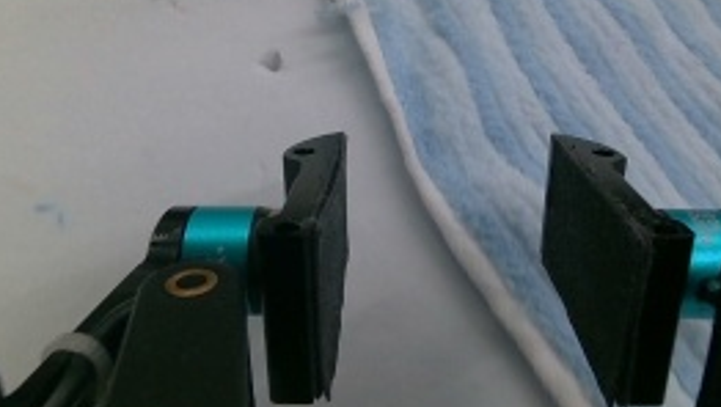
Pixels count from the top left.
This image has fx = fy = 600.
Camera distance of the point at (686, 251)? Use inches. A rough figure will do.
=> 3 in
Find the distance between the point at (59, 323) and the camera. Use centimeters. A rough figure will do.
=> 11 cm
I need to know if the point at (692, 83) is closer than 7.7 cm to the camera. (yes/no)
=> no
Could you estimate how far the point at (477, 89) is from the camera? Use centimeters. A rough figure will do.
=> 15 cm
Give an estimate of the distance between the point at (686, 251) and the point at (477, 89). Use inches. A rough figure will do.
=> 3 in
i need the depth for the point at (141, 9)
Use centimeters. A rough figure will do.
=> 15 cm
